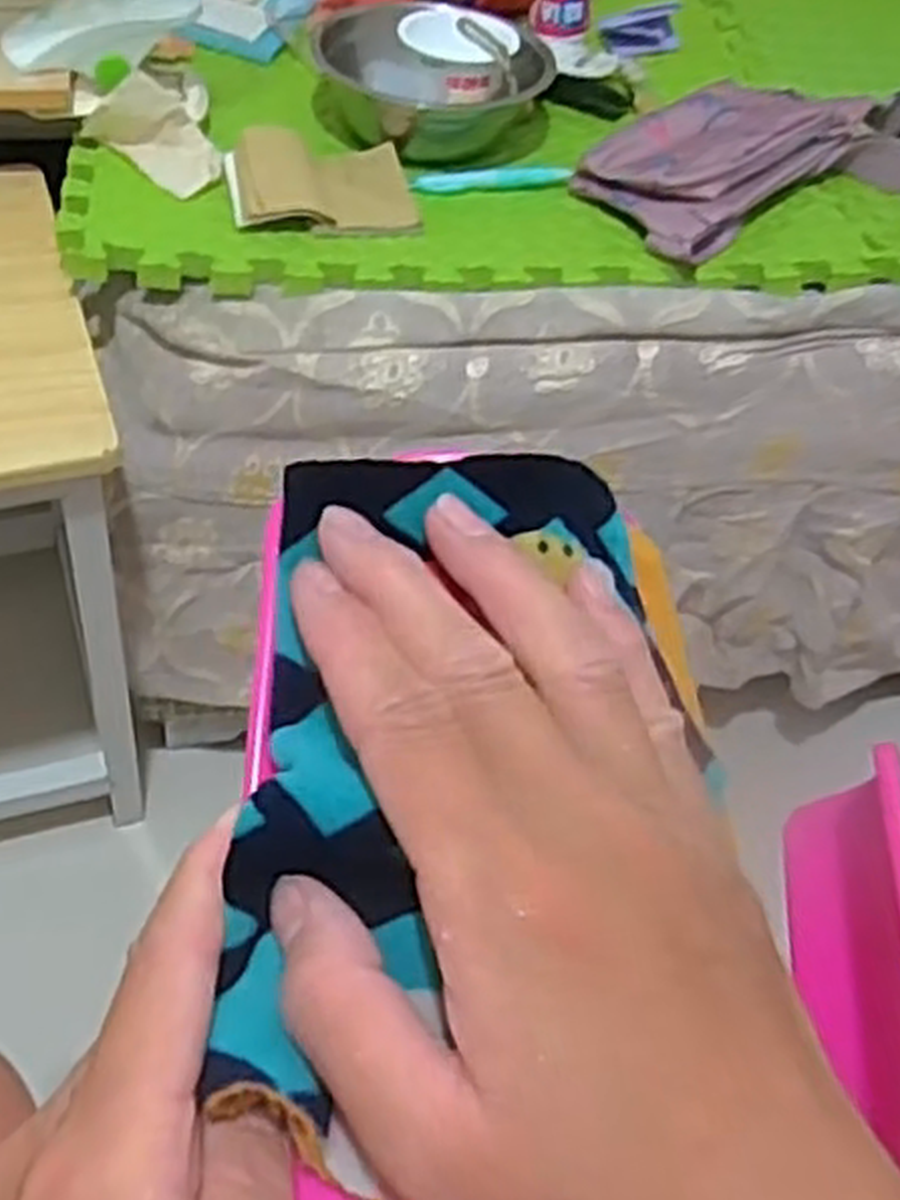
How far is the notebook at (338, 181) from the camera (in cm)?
85.7
